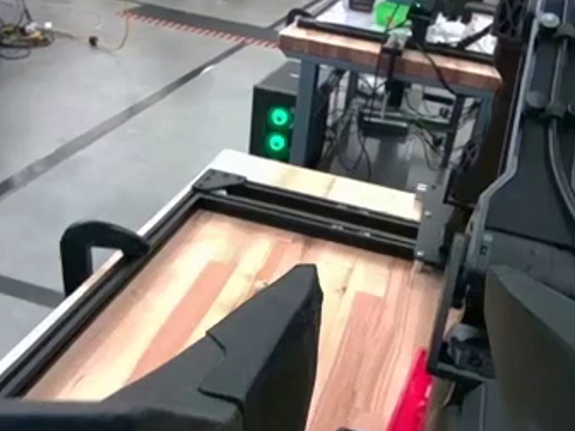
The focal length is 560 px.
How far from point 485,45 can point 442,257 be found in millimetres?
1342

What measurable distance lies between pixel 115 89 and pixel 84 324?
3225mm

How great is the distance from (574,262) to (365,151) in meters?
2.518

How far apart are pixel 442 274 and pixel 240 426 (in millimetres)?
685

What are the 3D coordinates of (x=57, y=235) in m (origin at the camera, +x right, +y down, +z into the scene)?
(-0.861, 0.072, 2.227)

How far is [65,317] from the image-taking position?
22.78 inches

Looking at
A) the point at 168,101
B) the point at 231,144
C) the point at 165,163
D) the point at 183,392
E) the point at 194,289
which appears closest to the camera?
the point at 183,392

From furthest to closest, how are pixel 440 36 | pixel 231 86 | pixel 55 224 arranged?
pixel 231 86, pixel 55 224, pixel 440 36

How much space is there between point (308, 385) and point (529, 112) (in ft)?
0.874

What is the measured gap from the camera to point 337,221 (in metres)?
0.778

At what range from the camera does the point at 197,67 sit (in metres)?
4.085

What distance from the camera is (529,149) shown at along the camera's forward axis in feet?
0.970

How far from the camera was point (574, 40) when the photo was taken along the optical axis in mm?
323

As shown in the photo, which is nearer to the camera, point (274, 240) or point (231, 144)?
point (274, 240)

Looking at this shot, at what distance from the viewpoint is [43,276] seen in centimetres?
201.0

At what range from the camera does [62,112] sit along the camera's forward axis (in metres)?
3.214

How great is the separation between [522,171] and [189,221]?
0.542 metres

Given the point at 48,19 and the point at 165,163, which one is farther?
the point at 48,19

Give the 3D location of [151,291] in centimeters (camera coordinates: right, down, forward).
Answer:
(-14.7, 8.3, 63.8)

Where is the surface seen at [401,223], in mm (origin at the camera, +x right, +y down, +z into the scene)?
(162, 11, 773)

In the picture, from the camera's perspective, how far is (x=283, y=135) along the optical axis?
237.8cm

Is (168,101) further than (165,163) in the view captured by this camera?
Yes

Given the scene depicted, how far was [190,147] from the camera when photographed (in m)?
2.975
